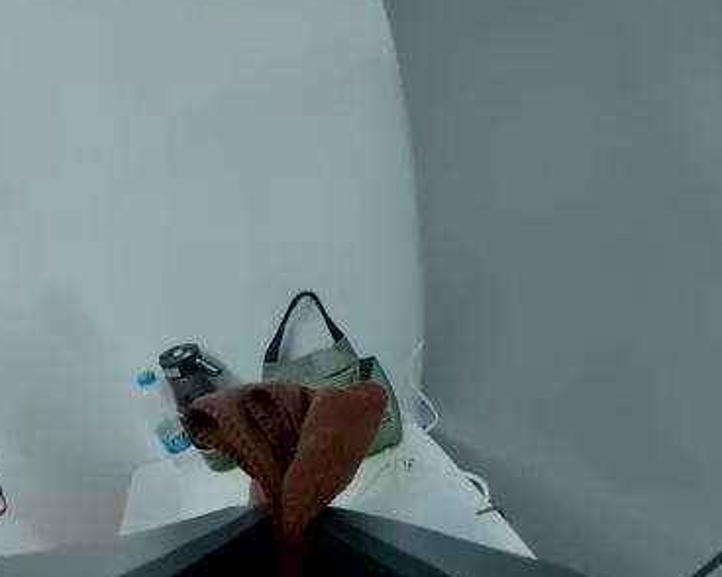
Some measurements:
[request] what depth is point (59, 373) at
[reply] Point (59, 373) sits about 345 mm away.
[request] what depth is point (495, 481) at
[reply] Point (495, 481) sits about 418 mm away.
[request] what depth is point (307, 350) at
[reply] Point (307, 350) sits about 550 mm away.
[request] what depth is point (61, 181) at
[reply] Point (61, 181) sits about 321 mm away.
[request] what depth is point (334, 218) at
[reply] Point (334, 218) sits about 523 mm away.
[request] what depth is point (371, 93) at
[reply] Point (371, 93) sits about 508 mm away.
